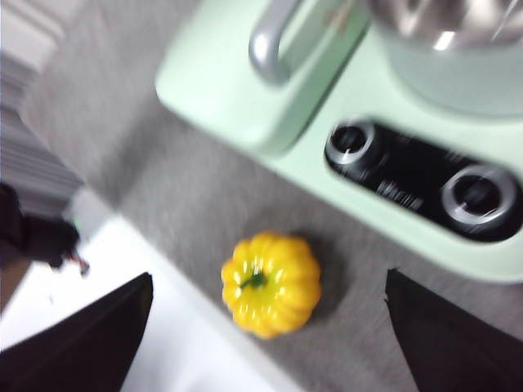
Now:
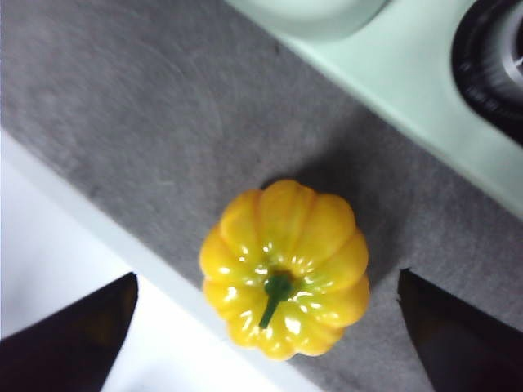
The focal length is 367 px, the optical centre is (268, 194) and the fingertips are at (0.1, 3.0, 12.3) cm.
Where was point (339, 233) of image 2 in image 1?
[289, 250]
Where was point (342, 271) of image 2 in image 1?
[291, 269]
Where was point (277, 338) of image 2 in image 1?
[258, 316]
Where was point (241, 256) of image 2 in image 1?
[242, 267]
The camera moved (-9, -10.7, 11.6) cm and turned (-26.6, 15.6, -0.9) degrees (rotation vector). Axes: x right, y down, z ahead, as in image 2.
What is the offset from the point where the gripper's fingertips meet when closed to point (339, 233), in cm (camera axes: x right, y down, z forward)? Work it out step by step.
Same point in image 1: (289, 250)
Lens distortion: small
Without the rotation = (289, 250) rotated by (26.6, -15.6, 0.9) degrees = (185, 73)
Disparity in y = 73 - 233 = -160 px
Pixels from centre = 73 - 194 = -121 px
Depth = (focal length × move down - pixels from centre × move ahead) / disparity = (367 × (-10.7) - (-121) × 11.6) / (-160) = (-3926.9 - (-1403.6)) / (-160) = -2523.3 / (-160) = 15.8 cm
Right of the camera = (x - centre x) × depth / focal length = (339 - 268) × 15.8 / 367 = 3.1 cm
Down from the camera = (y - centre y) × depth / focal length = (233 - 194) × 15.8 / 367 = 1.7 cm
Offset = (right, down, depth) - fingertips = (3.1, 1.7, 15.8) - (0.1, 3.0, 12.3) = (3.0, -1.3, 3.5) cm
Between the fingers? no
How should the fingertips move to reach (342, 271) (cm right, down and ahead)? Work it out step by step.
Same point in image 1: (291, 269)
Lens distortion: small
Without the rotation = (291, 269) rotated by (26.6, -15.6, 0.9) degrees = (188, 93)
Disparity in y = 93 - 271 = -178 px
Pixels from centre = 93 - 194 = -101 px
Depth = (focal length × move down - pixels from centre × move ahead) / disparity = (367 × (-10.7) - (-101) × 11.6) / (-178) = (-3926.9 - (-1171.6)) / (-178) = -2755.3 / (-178) = 15.5 cm
Right of the camera = (x - centre x) × depth / focal length = (342 - 268) × 15.5 / 367 = 3.1 cm
Down from the camera = (y - centre y) × depth / focal length = (271 - 194) × 15.5 / 367 = 3.3 cm
Offset = (right, down, depth) - fingertips = (3.1, 3.3, 15.5) - (0.1, 3.0, 12.3) = (3.0, 0.3, 3.2) cm
Between the fingers? no
